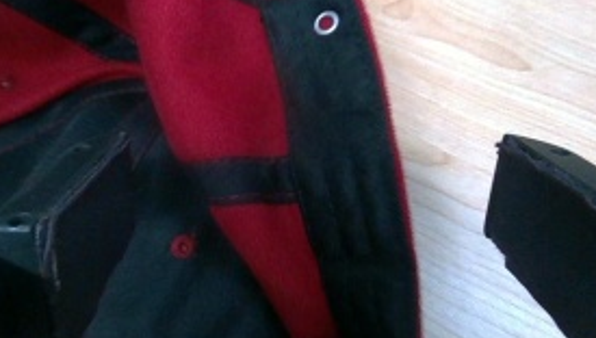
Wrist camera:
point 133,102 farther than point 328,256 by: 2.9 centimeters.
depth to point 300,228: 14.4 centimeters.
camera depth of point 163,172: 16.2 centimeters.
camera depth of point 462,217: 16.9 centimeters.
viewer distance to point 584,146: 18.5 centimeters.
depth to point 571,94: 19.5 centimeters.
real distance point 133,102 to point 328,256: 9.2 centimeters.
